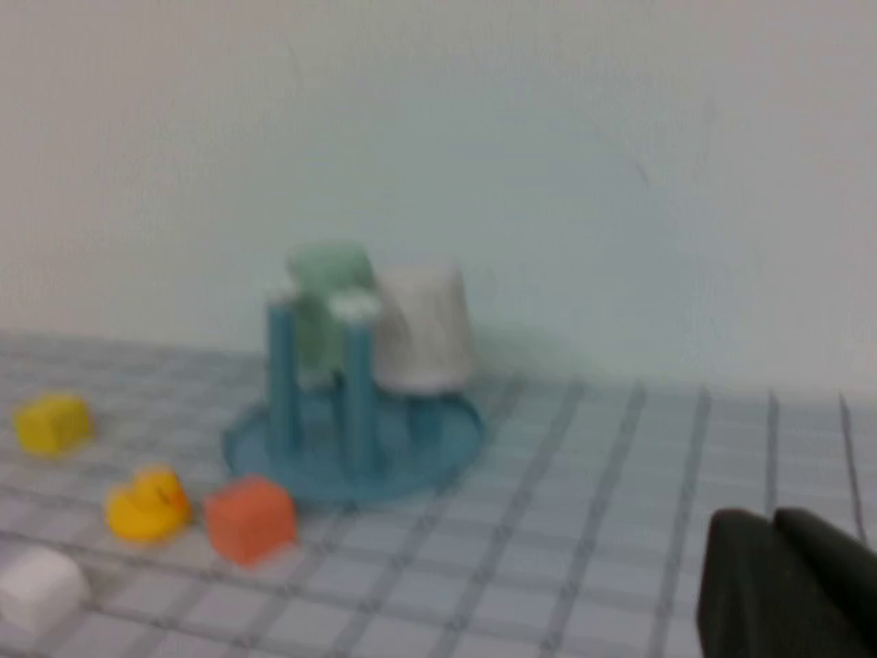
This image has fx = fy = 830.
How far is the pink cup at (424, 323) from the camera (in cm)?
49.5
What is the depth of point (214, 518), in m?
0.42
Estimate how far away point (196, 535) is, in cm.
44.3
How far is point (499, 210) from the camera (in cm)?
56.2
